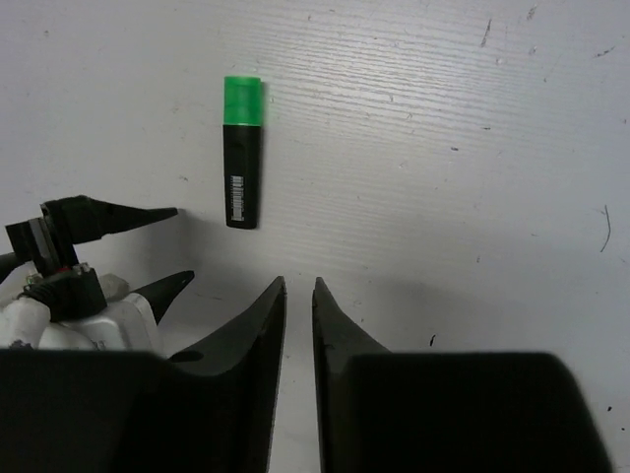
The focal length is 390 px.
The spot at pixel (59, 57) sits 30.6cm from the camera.
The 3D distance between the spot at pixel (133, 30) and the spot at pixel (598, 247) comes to 35.3cm.
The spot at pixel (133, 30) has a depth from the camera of 28.5cm.
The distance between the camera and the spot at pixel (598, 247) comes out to 23.4cm.
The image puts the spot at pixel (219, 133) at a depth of 28.4cm.
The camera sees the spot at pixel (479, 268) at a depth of 25.5cm.
